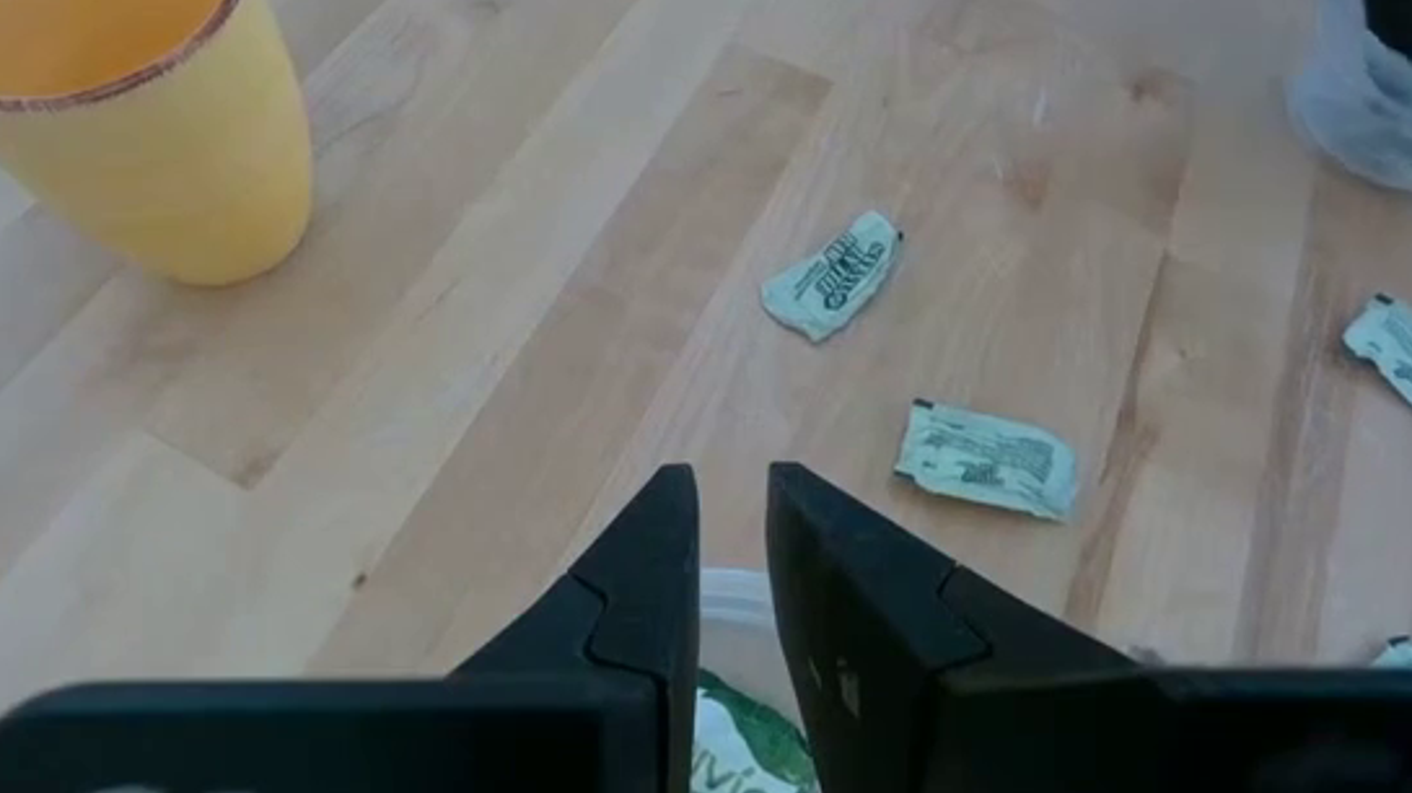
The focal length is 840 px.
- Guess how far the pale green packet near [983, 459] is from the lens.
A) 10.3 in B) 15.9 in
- A) 10.3 in
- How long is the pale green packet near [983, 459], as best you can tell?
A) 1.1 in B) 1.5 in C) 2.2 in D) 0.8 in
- C) 2.2 in
